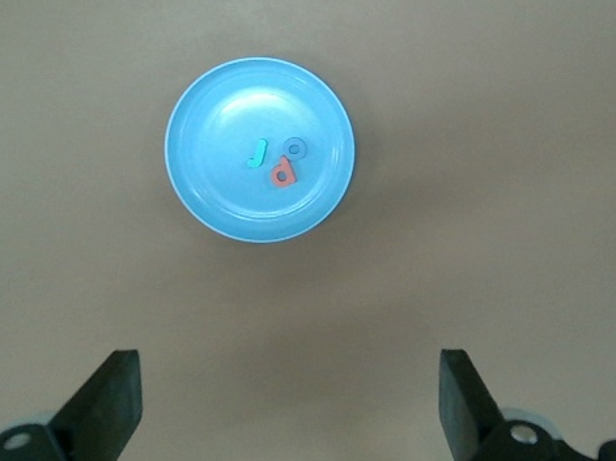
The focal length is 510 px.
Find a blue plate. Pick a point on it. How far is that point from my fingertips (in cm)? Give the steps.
Where the fingertips would meet: at (292, 360), depth: about 16.4 cm
Blue plate: at (260, 143), depth: about 54.6 cm
Ahead = object depth - fingertip depth = 54.6 - 16.4 = 38.2 cm
Right of the fingertips: about -5.8 cm
Down from the fingertips: about -9.0 cm
Straight-line distance = sqrt(ahead^2 + right^2 + down^2) = sqrt(38.2^2 + (-5.8)^2 + (-9.0)^2) = 39.7 cm
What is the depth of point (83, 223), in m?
0.558
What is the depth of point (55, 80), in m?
0.527
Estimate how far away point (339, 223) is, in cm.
57.5
